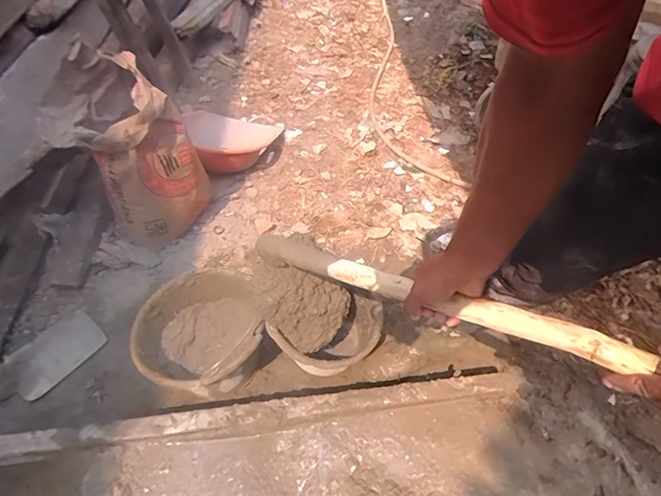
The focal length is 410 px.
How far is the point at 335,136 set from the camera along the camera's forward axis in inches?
66.75

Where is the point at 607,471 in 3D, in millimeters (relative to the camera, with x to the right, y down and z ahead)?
(604, 488, 889)

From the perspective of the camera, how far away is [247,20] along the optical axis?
7.834 ft

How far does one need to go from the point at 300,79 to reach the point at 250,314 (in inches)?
55.97

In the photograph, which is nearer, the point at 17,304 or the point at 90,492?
the point at 90,492

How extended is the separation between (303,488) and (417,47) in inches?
84.72

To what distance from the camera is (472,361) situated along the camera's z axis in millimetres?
1068

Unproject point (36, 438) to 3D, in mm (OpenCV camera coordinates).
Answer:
(-608, 395, 843)

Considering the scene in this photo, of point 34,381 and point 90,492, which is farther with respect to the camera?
point 34,381

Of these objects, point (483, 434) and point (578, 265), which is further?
point (483, 434)

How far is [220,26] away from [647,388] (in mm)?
2354

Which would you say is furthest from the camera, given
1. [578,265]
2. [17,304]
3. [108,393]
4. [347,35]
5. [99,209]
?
[347,35]

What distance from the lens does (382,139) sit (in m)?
1.683

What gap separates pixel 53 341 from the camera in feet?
3.652

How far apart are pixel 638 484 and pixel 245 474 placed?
83.6 cm

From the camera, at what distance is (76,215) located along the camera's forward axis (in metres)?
1.321

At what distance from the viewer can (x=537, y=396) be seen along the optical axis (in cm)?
100.4

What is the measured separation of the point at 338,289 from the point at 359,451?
13.29 inches

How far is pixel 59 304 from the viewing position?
1.196 meters

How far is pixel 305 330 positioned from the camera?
2.860ft

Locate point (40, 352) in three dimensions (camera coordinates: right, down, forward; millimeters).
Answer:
(-780, 281, 1097)

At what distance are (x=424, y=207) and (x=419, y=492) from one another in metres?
0.905

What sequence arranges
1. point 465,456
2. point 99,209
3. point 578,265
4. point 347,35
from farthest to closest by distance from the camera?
point 347,35 → point 99,209 → point 465,456 → point 578,265
